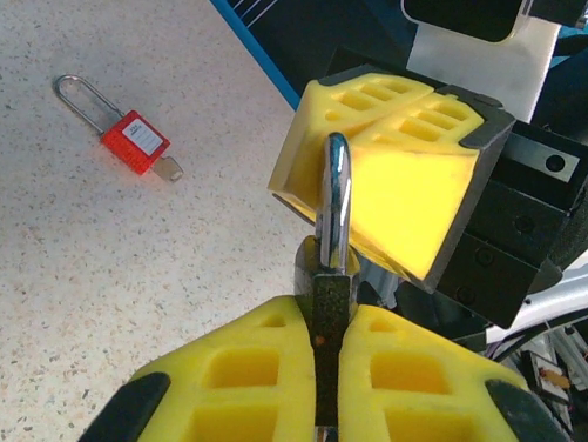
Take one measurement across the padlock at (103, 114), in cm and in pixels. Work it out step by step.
Physical size ≈ 13.2 cm
Endpoints: (60, 77), (178, 179)
Apparent size = sqrt((178 - 60)^2 + (179 - 77)^2) = 156 px
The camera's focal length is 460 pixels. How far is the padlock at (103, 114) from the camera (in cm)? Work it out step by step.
Distance = focal length * physical size / apparent size = 460 * 13.2 / 156 = 38.9 cm
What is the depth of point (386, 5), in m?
0.665
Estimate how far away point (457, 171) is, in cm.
10.5
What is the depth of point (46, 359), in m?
0.268
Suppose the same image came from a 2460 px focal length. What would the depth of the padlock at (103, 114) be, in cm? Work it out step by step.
Distance = focal length * physical size / apparent size = 2460 * 13.2 / 156 = 208.2 cm
